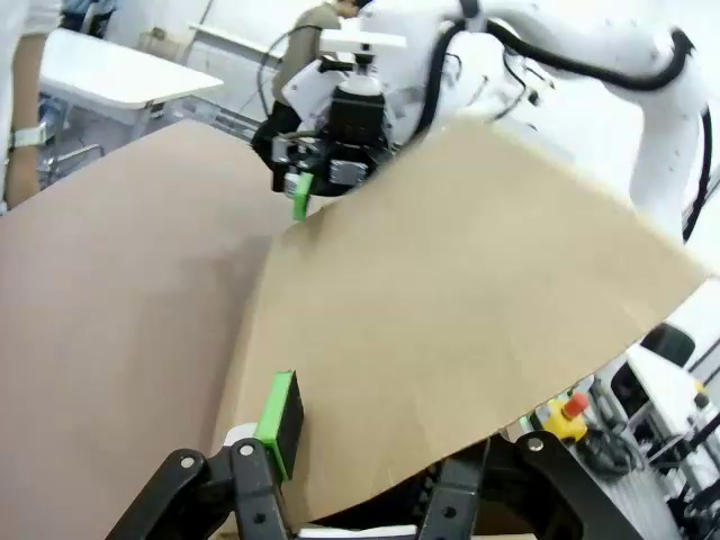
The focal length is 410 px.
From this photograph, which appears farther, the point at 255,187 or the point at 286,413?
the point at 255,187

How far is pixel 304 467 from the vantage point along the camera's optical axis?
138 millimetres

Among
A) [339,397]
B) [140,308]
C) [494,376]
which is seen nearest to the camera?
[494,376]

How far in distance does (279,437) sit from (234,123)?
11.927 ft

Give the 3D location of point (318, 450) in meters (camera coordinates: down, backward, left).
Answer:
(0.064, -0.140, 0.015)

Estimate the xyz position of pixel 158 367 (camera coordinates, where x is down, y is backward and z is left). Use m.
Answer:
(0.066, -0.265, 0.146)

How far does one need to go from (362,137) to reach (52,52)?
95.0 centimetres

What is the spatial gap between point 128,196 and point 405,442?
0.428 m

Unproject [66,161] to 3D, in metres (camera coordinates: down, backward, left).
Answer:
(-0.593, -1.671, 1.515)

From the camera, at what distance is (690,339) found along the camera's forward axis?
137.7 cm

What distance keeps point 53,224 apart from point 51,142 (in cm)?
196.4

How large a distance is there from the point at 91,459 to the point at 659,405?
115.1cm

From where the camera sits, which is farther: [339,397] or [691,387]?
[691,387]

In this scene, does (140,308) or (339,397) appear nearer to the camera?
(339,397)

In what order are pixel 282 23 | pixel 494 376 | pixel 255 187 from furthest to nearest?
pixel 282 23
pixel 255 187
pixel 494 376

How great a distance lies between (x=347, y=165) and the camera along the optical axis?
1.130 feet

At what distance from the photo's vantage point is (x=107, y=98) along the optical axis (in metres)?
0.618

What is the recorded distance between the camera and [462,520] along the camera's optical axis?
0.075 meters

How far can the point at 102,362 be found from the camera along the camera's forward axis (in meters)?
0.242

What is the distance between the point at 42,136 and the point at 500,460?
1.813 ft

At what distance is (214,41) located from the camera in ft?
8.631

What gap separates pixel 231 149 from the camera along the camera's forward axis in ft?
2.217

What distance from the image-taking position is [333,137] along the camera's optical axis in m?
0.367
